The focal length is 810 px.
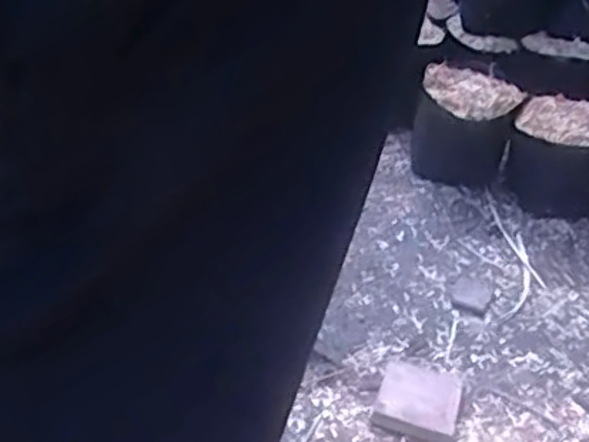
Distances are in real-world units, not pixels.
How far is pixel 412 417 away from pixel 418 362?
0.07m

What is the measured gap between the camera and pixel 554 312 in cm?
70.2

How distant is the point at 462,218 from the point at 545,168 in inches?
3.58

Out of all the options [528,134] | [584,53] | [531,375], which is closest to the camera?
[531,375]

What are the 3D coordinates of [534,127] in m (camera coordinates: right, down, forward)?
(0.228, -0.089, 0.778)

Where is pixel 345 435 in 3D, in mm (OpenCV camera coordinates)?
(36, 151, 574)

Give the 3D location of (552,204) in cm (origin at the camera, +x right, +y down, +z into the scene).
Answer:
(25.1, -1.6, 79.6)

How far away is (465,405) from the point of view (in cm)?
60.5

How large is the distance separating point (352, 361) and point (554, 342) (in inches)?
6.69

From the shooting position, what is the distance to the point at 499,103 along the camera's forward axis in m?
0.80

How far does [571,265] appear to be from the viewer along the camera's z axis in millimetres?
760

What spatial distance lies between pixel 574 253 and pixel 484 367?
196 millimetres

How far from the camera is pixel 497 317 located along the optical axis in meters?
0.69

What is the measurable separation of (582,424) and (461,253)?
0.20m

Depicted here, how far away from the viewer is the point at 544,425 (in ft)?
1.96

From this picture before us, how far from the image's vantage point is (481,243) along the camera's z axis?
0.77 metres

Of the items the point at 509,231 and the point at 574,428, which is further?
the point at 509,231

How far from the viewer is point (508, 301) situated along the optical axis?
0.70 metres

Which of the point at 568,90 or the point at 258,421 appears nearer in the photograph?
the point at 258,421

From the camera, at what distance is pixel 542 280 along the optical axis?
2.417ft

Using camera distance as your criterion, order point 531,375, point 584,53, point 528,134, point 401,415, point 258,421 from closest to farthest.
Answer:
point 258,421
point 401,415
point 531,375
point 528,134
point 584,53

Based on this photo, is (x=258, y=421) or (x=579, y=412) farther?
(x=579, y=412)

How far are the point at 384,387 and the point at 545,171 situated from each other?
0.996ft
